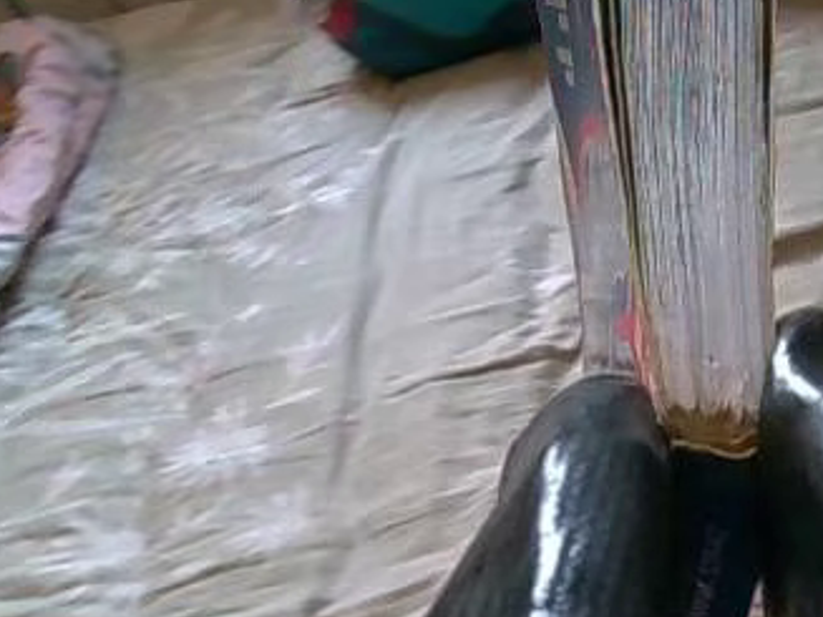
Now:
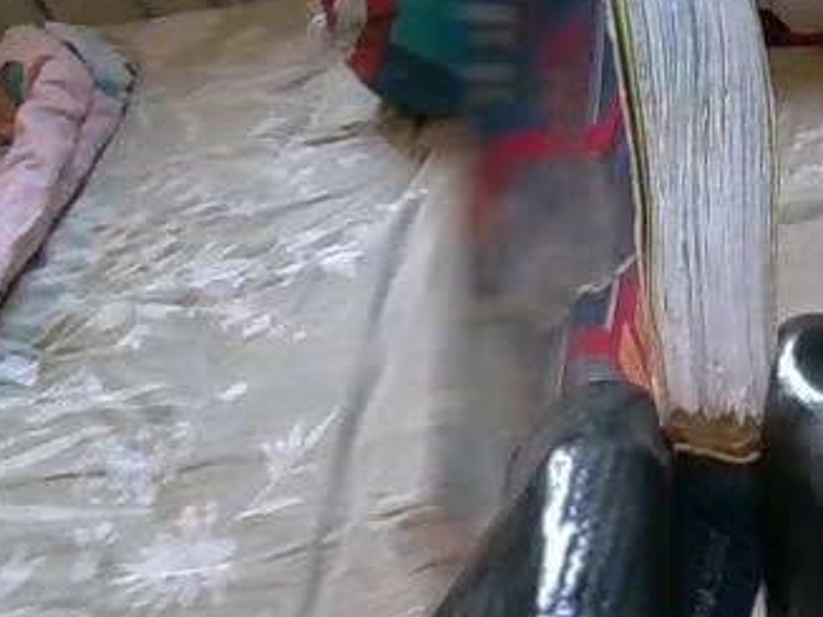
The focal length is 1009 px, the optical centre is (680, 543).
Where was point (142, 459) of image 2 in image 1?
[173, 374]
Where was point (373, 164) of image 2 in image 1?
[354, 117]
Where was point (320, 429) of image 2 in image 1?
[331, 333]
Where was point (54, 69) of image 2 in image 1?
[47, 55]
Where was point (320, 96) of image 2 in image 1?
[297, 66]
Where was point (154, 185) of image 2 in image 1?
[151, 153]
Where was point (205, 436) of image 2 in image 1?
[227, 350]
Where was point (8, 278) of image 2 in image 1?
[28, 239]
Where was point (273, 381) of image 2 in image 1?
[283, 301]
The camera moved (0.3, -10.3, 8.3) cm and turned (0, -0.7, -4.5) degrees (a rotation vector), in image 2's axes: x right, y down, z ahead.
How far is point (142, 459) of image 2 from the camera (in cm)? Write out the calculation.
In image 1: (173, 374)
Lens distortion: small
With the camera's turn undone = (173, 374) rotated by (0, 0.7, 4.5) degrees = (203, 336)
Disparity in y = 336 - 459 = -123 px
Pixels from centre = 336 - 543 = -207 px
Depth = (focal length × move down - pixels from centre × move ahead) / disparity = (1009 × (-10.3) - (-207) × 8.3) / (-123) = (-10392.7 - (-1718.1)) / (-123) = -8674.6 / (-123) = 70.5 cm
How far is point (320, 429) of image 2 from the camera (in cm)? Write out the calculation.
In image 1: (331, 333)
Lens distortion: small
With the camera's turn undone = (331, 333) rotated by (0, 0.7, 4.5) degrees = (362, 308)
Disparity in y = 308 - 429 = -121 px
Pixels from centre = 308 - 543 = -235 px
Depth = (focal length × move down - pixels from centre × move ahead) / disparity = (1009 × (-10.3) - (-235) × 8.3) / (-121) = (-10392.7 - (-1950.5)) / (-121) = -8442.2 / (-121) = 69.8 cm
